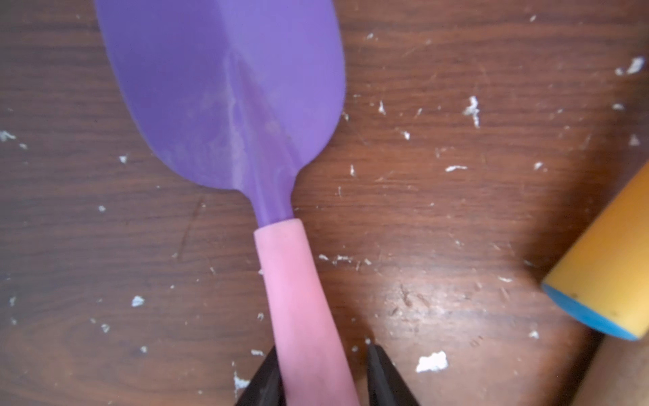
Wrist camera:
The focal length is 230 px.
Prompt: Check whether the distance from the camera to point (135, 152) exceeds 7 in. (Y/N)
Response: N.

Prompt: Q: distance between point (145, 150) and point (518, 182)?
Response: 5.7 in.

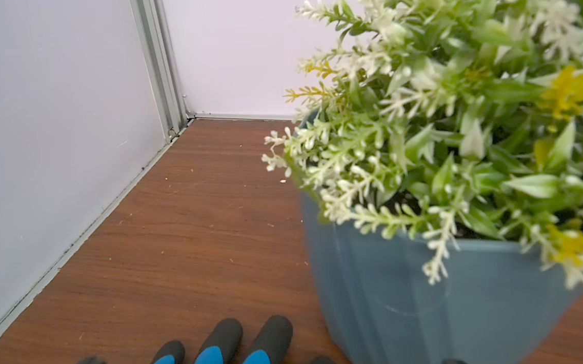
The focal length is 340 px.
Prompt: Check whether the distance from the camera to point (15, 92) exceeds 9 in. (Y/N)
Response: Y.

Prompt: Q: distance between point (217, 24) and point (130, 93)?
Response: 5.9 in.

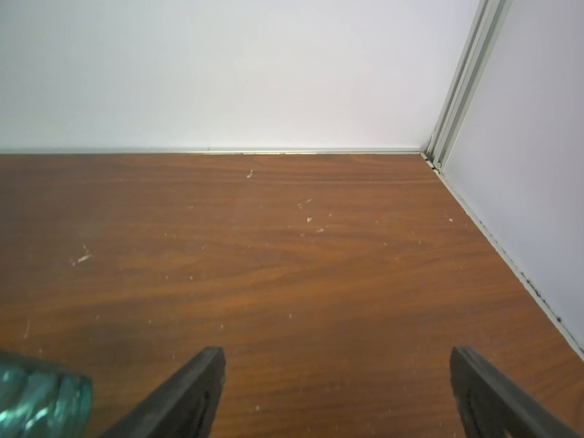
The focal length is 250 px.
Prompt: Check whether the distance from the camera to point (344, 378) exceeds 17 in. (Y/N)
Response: N.

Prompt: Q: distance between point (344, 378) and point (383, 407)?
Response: 1.2 in.

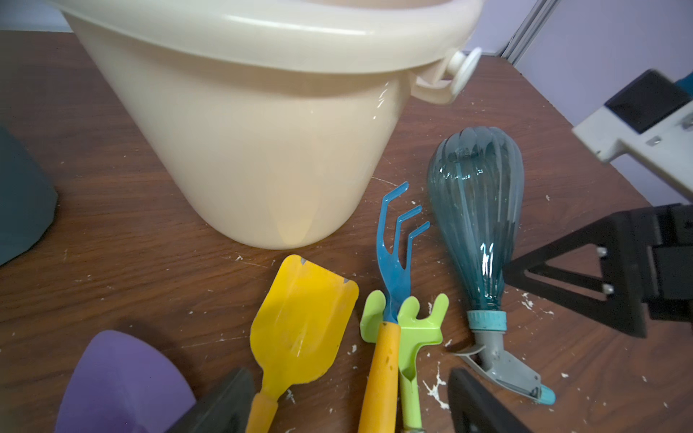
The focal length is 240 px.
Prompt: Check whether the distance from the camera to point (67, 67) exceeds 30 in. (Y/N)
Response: N.

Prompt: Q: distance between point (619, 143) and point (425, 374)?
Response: 8.3 in.

